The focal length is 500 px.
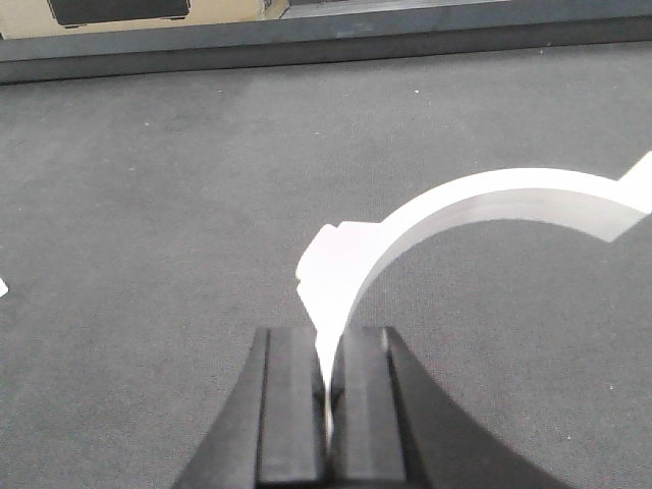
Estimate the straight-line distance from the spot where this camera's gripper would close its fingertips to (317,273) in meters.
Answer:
0.039

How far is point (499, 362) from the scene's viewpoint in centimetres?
40.6

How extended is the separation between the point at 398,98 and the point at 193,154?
309 mm

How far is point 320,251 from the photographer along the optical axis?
0.169 meters

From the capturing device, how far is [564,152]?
59.7 cm

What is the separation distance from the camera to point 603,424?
14.10 inches

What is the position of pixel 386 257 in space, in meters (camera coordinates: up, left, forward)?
(-0.009, -0.017, 0.149)

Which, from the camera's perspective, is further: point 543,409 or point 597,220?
point 543,409

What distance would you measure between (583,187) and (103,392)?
1.363 ft

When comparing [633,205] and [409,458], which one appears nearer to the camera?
[409,458]

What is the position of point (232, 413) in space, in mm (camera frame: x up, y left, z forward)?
(-31, 16, 86)

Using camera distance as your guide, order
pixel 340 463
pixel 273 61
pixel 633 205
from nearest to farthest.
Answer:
1. pixel 340 463
2. pixel 633 205
3. pixel 273 61

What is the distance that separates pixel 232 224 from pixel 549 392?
14.23 inches

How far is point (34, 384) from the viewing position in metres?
0.445

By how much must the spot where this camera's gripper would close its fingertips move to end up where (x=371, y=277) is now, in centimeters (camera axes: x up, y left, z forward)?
(1.5, -1.3, 3.0)

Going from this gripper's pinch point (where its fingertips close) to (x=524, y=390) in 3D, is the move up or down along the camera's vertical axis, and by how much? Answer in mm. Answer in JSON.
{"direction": "down", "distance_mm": 93}

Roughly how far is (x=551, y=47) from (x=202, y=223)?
1.984 ft

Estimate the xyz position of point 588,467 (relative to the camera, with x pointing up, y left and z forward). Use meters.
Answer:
(-0.159, -0.172, 0.338)

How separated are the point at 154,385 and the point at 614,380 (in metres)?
0.365

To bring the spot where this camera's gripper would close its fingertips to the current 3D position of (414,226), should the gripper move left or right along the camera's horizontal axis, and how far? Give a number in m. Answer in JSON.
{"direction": "right", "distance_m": 0.026}

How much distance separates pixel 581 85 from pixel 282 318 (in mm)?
536

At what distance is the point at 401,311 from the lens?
0.456 meters

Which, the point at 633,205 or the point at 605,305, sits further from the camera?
the point at 605,305

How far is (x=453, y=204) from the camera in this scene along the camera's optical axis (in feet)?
0.502

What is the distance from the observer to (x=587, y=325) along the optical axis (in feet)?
1.379

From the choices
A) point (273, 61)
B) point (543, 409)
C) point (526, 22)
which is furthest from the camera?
point (273, 61)

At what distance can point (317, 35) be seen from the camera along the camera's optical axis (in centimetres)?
83.9
